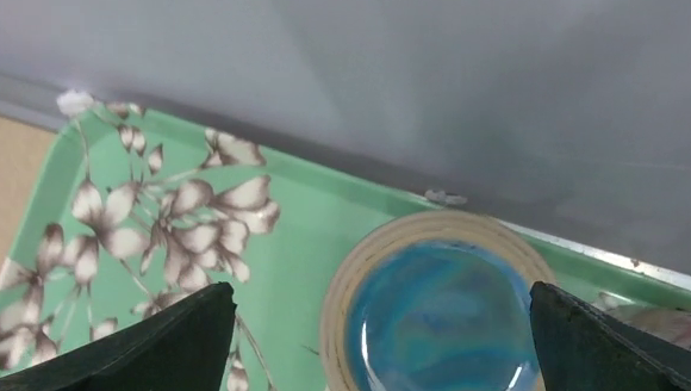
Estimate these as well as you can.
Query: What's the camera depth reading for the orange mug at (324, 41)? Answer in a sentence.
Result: This photo doesn't show any orange mug.
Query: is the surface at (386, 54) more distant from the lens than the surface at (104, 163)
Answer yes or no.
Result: no
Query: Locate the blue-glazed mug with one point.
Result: (431, 339)
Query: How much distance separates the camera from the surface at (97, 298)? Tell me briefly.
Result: About 0.31 m.
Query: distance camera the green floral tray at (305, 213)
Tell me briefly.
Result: Roughly 0.29 m from the viewpoint.
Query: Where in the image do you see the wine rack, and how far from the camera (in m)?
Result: I can't spot any wine rack.
